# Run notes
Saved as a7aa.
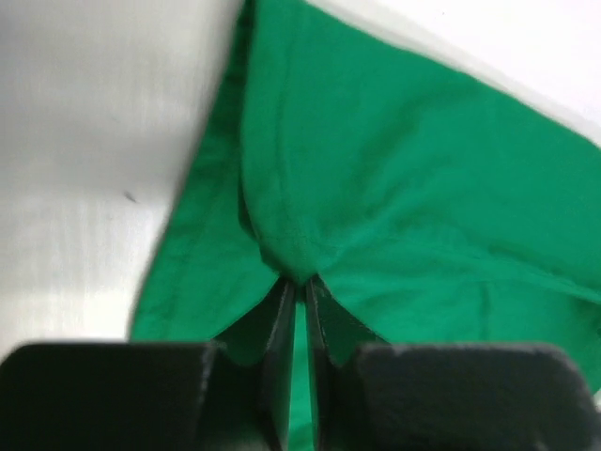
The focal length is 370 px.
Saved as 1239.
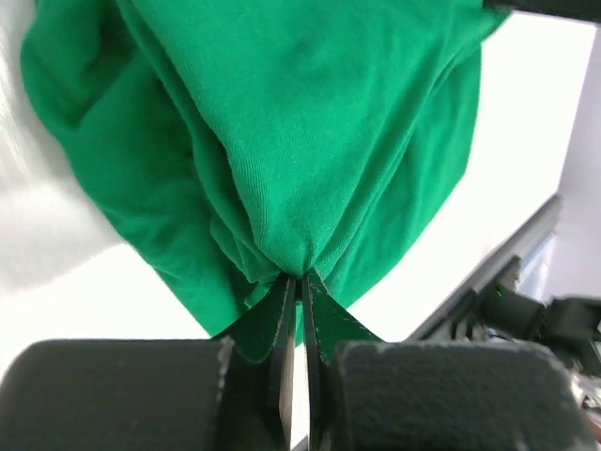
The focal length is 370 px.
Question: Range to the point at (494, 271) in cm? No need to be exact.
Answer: 51

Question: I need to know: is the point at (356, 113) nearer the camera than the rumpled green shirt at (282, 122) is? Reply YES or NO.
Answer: NO

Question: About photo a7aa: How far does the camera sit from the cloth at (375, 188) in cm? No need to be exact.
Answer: 20

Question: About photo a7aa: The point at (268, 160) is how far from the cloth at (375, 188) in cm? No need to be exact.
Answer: 6

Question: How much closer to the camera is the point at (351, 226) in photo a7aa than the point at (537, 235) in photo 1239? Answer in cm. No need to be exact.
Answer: 41

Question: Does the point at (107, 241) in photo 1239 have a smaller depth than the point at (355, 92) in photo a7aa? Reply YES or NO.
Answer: YES

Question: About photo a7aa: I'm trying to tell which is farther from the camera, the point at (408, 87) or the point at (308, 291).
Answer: point at (408, 87)

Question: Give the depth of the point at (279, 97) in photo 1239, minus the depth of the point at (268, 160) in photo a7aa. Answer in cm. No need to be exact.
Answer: -3

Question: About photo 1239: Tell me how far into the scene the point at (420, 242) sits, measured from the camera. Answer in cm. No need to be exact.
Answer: 33

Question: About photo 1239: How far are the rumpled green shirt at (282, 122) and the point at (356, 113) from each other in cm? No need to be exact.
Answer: 5

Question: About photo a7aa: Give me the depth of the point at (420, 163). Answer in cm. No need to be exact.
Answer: 21

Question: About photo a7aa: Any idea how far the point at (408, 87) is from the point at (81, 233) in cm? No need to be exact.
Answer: 18

